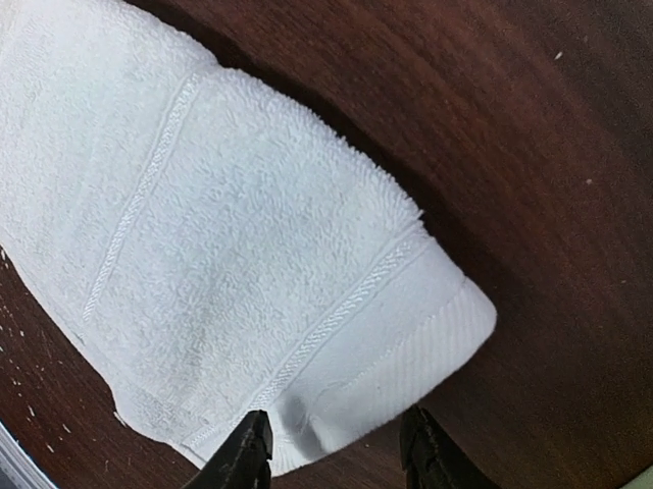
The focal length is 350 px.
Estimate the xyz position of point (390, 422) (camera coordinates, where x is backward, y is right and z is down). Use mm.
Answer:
(-106, 20, 61)

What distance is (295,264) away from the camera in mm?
92

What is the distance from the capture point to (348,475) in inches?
4.49

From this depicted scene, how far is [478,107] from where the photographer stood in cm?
8.3

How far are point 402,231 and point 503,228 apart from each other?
0.03m

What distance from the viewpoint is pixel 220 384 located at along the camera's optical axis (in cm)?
10.5

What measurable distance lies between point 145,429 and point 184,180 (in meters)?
0.11

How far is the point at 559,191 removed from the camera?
8.4 centimetres

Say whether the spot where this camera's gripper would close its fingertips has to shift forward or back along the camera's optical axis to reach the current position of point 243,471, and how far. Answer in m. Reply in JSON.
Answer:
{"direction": "back", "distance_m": 0.026}

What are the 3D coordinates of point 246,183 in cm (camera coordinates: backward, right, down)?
(-9.1, -2.3, -1.6)

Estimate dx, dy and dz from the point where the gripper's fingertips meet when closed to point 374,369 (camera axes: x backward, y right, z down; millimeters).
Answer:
(3, 10, -20)

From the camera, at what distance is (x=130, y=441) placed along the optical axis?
132 millimetres

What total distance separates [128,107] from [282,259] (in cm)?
7.3

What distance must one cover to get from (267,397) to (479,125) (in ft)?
0.34

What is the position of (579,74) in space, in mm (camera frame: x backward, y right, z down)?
(-75, 73, -49)

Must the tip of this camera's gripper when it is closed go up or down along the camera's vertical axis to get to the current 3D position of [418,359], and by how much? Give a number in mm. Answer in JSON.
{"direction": "up", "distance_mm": 24}

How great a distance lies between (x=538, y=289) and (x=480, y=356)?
0.03 m

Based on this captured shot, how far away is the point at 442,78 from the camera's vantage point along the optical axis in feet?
0.27

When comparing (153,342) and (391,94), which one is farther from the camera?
(153,342)

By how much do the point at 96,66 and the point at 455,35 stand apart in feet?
0.40

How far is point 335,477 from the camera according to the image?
0.12 metres

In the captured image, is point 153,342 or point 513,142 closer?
point 513,142

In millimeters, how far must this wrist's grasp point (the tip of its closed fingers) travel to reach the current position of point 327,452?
16

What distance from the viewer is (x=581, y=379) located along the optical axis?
0.09 metres

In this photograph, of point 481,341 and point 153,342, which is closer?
point 481,341
